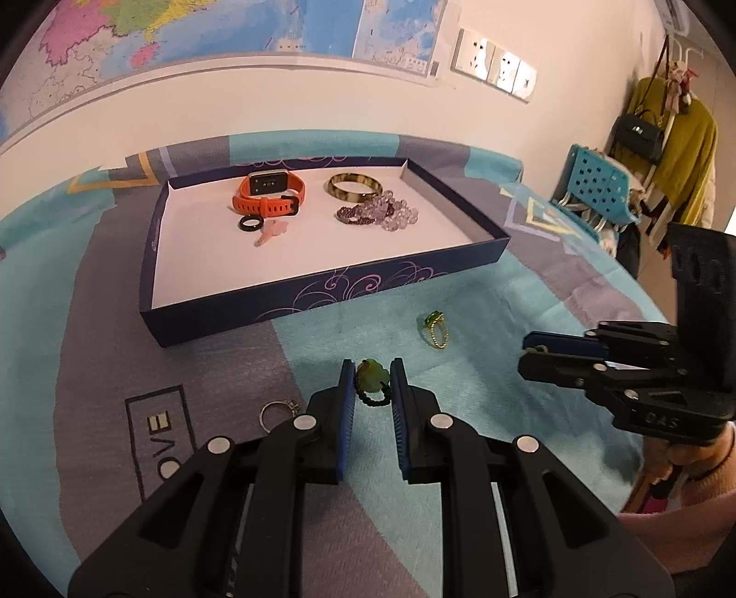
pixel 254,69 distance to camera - 24.3 centimeters
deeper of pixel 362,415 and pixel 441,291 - Pixel 441,291
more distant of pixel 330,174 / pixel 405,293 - Pixel 330,174
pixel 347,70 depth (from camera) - 29.7 centimeters
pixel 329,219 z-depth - 25.5 centimeters
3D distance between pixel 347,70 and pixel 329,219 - 24.2 centimeters
